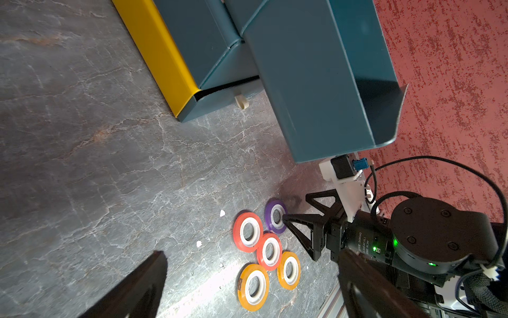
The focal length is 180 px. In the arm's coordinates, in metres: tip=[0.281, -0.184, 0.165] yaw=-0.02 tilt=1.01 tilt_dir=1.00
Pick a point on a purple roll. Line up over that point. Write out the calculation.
Purple roll: at (269, 220)
Going straight down, the gripper lands at: (168, 240)
Error right in the image ~ 0.161 m
Error up in the image ~ 0.022 m
Image right, in the arm's axes = (cos(yaw), sin(yaw)) = (cos(-0.02), sin(-0.02)) = (1.000, -0.020)
Image up, in the arm's axes = (-sin(yaw), cos(yaw)) = (0.020, 1.000)
Move = error right * image right + error up * image up = 0.161 * (1.000, -0.020) + 0.022 * (0.020, 1.000) = (0.161, 0.019) m
Target = tip + move = (0.281, -0.184) + (0.161, 0.019) = (0.442, -0.165) m
Length of the move = sqrt(0.161**2 + 0.019**2) = 0.162 m
Lined up already (within 0.02 m)? 0.162 >= 0.02, so no
